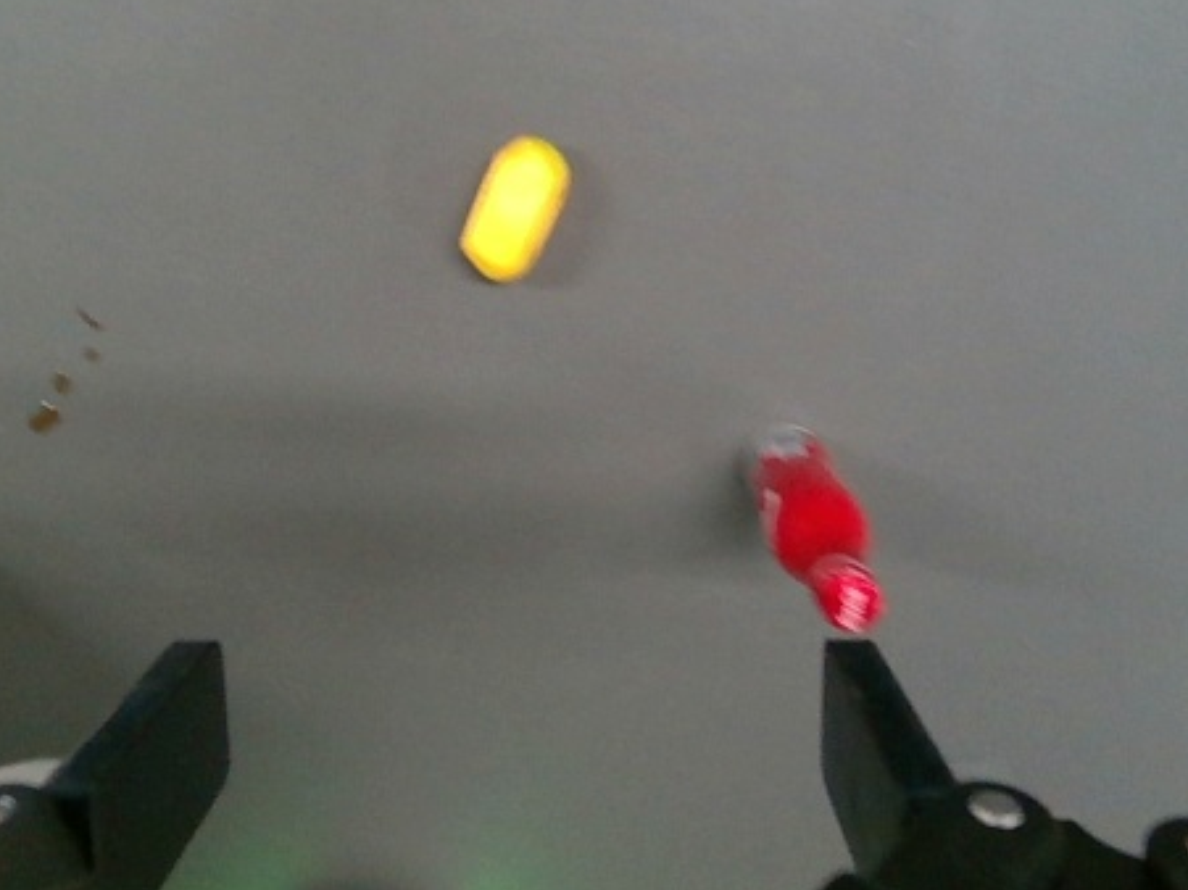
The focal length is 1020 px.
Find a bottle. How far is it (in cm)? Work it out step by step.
Position in the image: (812, 514)
Opposite edges: (775, 557), (858, 506)
Apparent size = √((858 - 775)² + (557 - 506)²) = 97 px
Actual size ≈ 5.1 cm
Depth = focal length · actual size / apparent size = 1020 · 5.1 / 97 = 53.6 cm
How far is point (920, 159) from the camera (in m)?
0.60
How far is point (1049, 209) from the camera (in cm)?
60.2
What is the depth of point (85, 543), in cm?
64.8
